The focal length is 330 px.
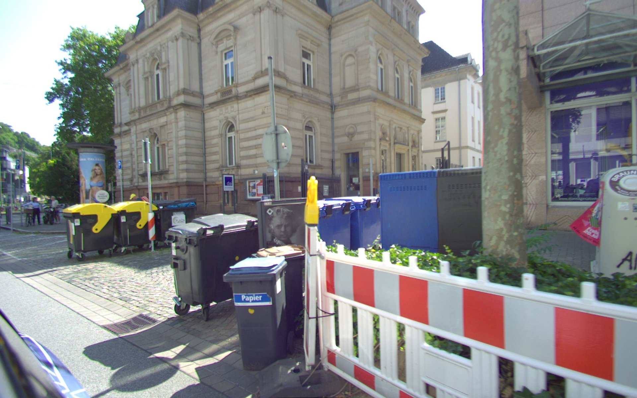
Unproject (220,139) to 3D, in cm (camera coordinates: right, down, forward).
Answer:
(-559, -343, 1987)

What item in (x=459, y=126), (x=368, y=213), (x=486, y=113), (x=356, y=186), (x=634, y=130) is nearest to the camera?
(x=486, y=113)

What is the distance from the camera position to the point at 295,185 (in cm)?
1854

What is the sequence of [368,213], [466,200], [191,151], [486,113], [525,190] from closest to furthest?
[525,190]
[486,113]
[466,200]
[368,213]
[191,151]

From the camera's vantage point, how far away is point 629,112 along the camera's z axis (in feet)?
27.7

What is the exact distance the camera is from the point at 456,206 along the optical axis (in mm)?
5026

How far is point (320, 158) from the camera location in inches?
808

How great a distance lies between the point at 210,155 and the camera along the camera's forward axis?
2054cm

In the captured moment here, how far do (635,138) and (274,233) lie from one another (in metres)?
9.18

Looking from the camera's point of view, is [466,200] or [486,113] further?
[466,200]

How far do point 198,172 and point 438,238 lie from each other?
18.1 meters

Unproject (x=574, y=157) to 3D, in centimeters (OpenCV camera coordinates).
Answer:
(722, -109, 917)

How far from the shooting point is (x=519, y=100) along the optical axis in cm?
242

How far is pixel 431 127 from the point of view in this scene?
39899 mm

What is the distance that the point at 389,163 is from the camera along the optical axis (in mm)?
21699

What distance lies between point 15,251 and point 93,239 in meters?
4.68

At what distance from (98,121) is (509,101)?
1545 inches

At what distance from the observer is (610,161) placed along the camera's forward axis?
865 centimetres

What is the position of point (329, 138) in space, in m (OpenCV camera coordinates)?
(1.02, -3.73, 21.26)

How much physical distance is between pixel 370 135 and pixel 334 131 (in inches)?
102

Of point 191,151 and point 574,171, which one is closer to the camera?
point 574,171

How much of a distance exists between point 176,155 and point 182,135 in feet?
4.12
